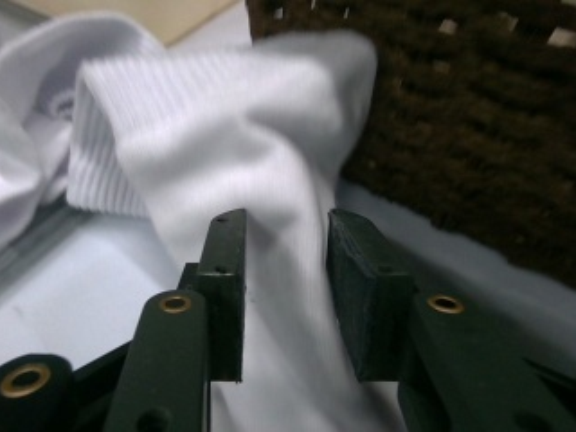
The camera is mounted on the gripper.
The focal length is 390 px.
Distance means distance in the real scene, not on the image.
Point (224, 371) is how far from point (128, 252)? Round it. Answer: 9 cm
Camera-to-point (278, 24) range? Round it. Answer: 13 cm
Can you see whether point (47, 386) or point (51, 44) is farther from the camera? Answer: Point (51, 44)
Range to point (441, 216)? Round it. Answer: 14 cm
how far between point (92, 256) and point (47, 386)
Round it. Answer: 11 cm
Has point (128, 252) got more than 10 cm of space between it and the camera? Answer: Yes
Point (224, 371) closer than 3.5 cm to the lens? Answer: No
